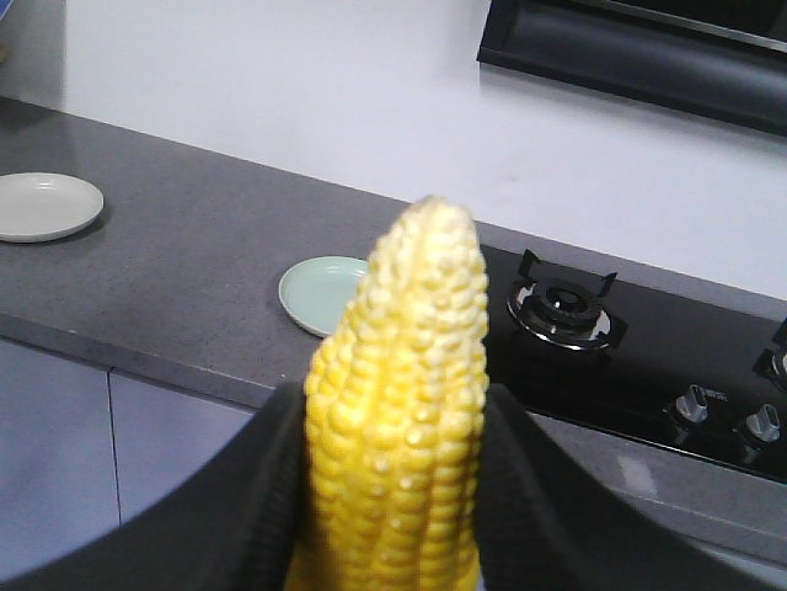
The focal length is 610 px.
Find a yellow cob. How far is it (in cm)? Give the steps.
Location: (397, 382)
Endpoints: (306, 392), (483, 400)
Size in the image = sqrt((483 - 306)**2 + (400 - 392)**2) = 177 px
Physical size ~ 3.3 cm
Distance = focal length * physical size / size in the image = 610 * 3.3 / 177 = 11.4 cm
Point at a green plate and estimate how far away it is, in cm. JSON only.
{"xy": [315, 289], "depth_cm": 90.5}
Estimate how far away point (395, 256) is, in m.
0.110
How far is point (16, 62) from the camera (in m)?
1.230
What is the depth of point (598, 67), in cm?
99.2
